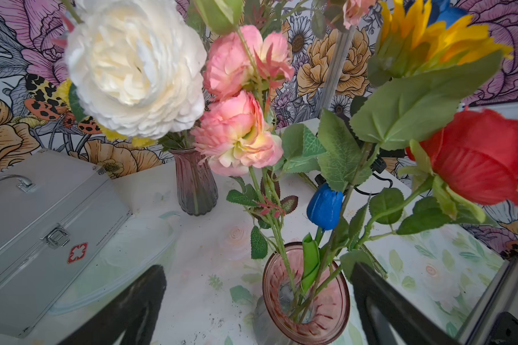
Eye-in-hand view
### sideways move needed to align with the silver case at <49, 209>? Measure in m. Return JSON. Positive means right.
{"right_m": -0.350}

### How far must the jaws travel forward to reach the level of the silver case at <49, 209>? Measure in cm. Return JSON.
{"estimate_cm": 19.5}

